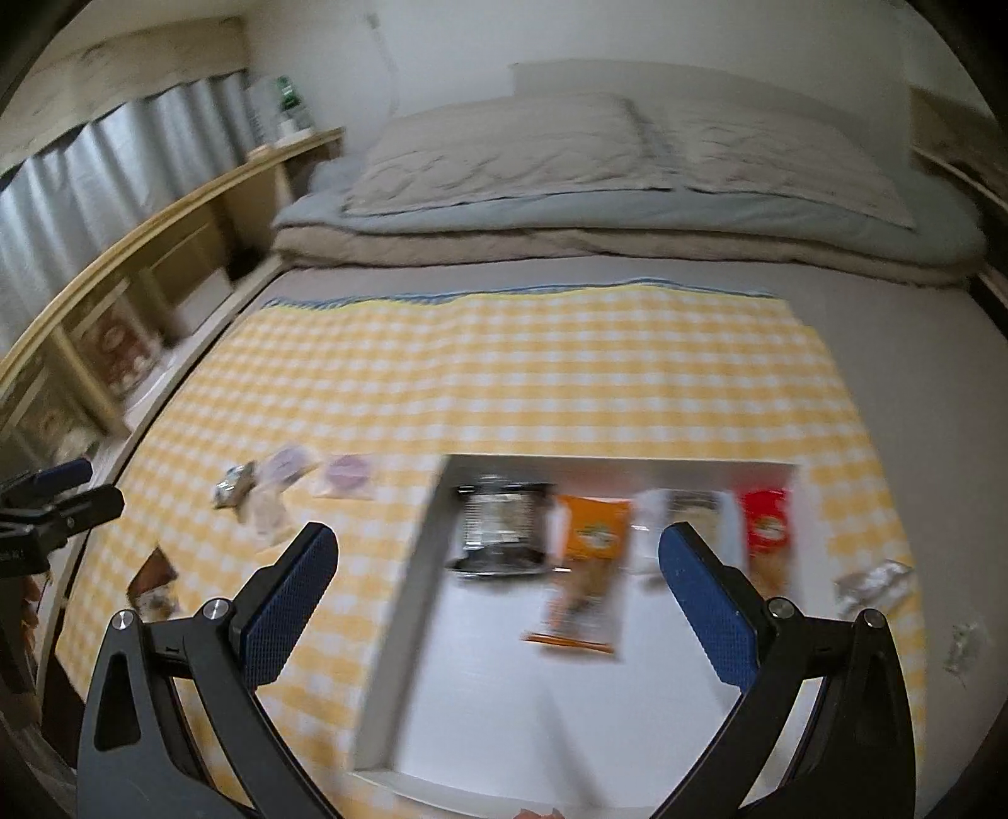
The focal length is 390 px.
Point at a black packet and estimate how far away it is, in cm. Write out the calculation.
Location: (501, 530)
Edges: (462, 527), (548, 530)
Apparent span = √((548 − 462)² + (530 − 527)²) = 86 px
True span ≈ 6.8 cm
Depth = focal length × true span ÷ apparent span = 390 × 6.8 ÷ 86 = 30.8 cm
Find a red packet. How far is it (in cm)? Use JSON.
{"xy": [766, 530], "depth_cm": 24.8}
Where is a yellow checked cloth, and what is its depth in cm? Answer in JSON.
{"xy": [504, 378], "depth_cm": 45.9}
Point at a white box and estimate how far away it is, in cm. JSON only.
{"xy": [404, 605], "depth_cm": 25.6}
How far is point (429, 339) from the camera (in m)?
0.537
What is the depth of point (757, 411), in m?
0.363
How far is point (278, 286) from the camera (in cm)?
80.1
